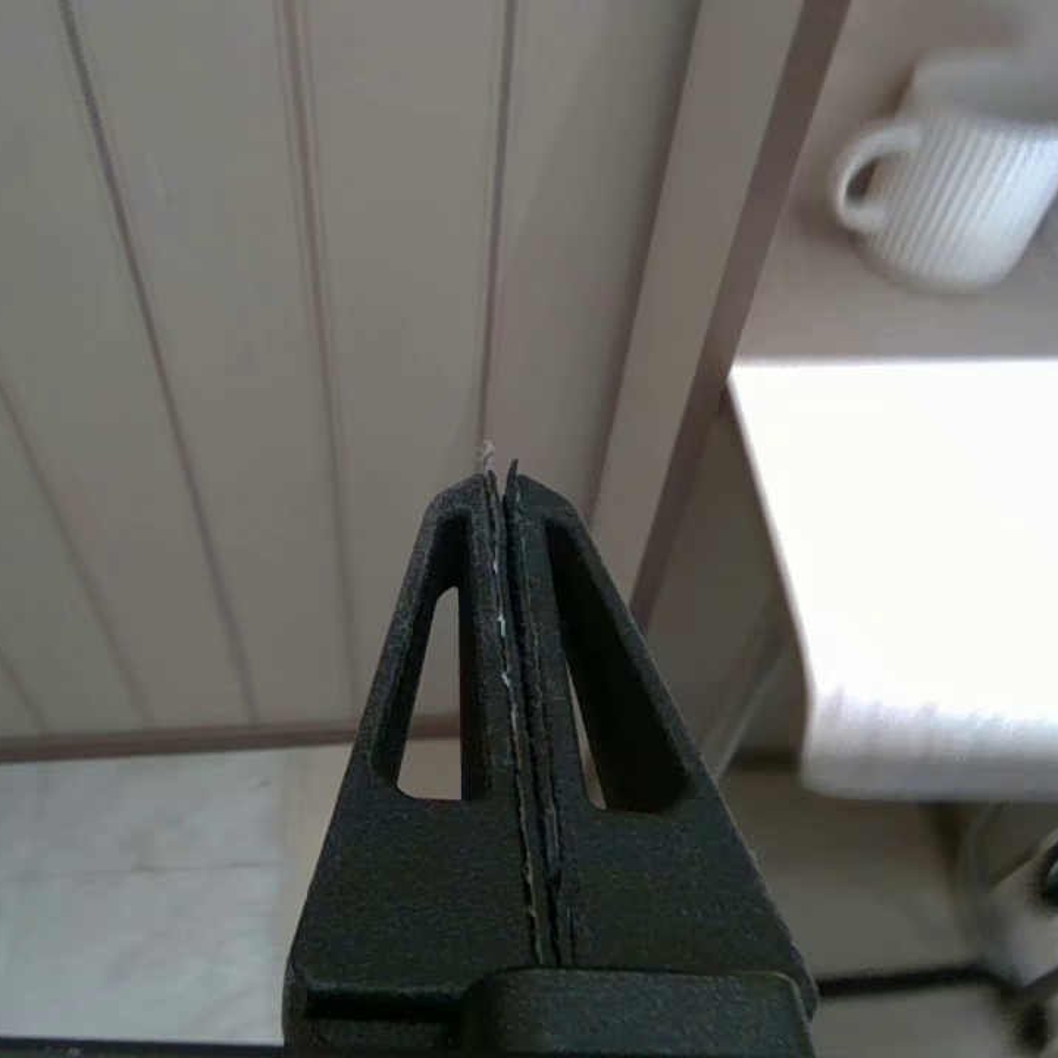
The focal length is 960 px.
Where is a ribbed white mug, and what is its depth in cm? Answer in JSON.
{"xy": [977, 144], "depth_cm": 48.9}
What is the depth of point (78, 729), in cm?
119.2
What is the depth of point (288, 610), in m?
1.01
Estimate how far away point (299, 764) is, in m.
1.20
